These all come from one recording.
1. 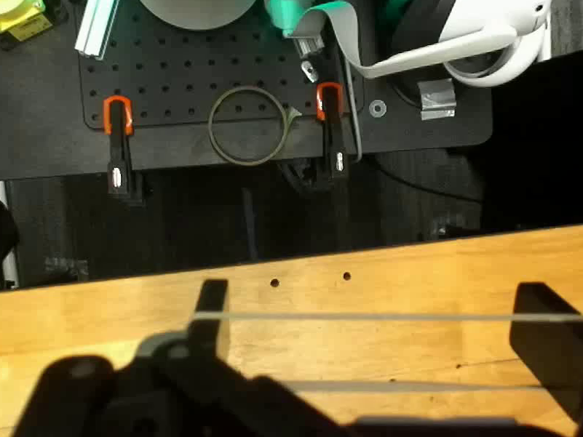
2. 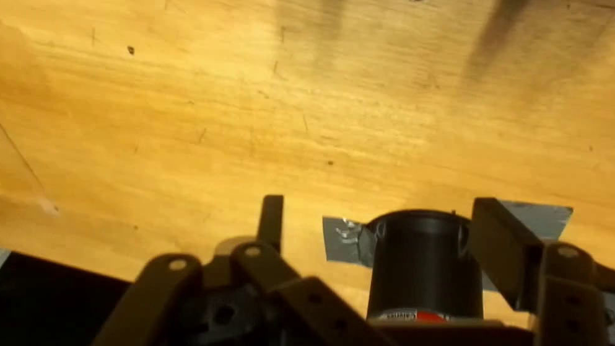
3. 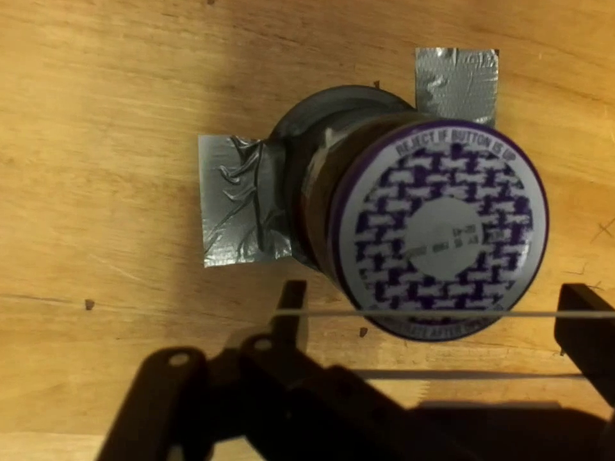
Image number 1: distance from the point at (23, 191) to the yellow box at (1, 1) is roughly 90cm
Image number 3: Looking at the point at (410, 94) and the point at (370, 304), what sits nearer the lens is the point at (370, 304).
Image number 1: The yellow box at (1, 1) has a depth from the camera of 54cm.
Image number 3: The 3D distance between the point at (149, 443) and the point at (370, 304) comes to 7cm.
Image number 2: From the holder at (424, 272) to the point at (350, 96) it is 13cm.
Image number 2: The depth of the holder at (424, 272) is 31cm.
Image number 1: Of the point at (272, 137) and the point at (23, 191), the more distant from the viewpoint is the point at (23, 191).
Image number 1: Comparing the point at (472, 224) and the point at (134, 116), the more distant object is the point at (472, 224).
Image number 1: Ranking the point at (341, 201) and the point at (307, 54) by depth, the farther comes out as the point at (341, 201).
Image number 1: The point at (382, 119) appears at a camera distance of 65cm.
